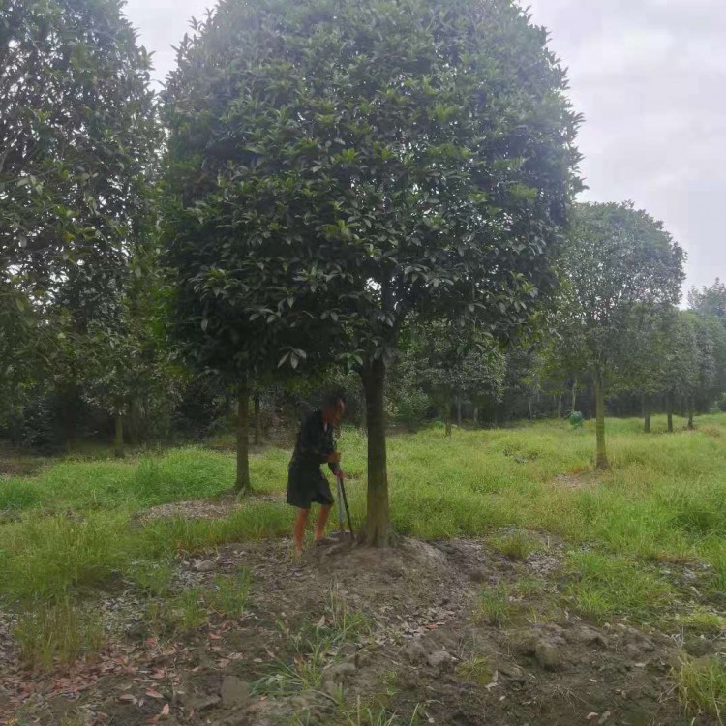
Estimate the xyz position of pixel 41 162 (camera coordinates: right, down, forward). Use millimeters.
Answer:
(-2599, -1622, 4855)

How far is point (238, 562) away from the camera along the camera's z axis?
617 centimetres

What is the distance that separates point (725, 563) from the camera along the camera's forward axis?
5.50 m

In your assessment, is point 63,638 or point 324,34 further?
point 324,34

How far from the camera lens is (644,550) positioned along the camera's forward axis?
20.4 ft

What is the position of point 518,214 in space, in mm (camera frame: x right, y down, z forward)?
(1361, -1301, 5266)

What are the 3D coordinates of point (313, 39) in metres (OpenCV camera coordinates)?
(-0.42, -2.74, 5.09)

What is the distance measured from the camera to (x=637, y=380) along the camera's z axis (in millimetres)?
14102

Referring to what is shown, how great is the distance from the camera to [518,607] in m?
4.81

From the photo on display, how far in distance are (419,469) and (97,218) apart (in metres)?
8.83

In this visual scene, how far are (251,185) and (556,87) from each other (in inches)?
128

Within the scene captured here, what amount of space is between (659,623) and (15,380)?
572 cm

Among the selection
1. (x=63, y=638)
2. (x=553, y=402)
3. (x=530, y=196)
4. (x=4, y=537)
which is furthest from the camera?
(x=553, y=402)

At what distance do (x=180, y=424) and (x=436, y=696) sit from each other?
2239 cm

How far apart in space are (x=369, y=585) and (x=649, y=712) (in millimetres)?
2393

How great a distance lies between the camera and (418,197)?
4.74m

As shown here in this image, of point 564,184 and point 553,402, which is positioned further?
point 553,402

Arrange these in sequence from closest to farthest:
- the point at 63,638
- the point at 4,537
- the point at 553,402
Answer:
the point at 63,638
the point at 4,537
the point at 553,402

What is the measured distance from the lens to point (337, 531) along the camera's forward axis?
6.91m

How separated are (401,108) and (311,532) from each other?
15.2 ft

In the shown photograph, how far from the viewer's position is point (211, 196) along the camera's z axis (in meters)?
4.79

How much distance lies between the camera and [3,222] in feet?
14.0
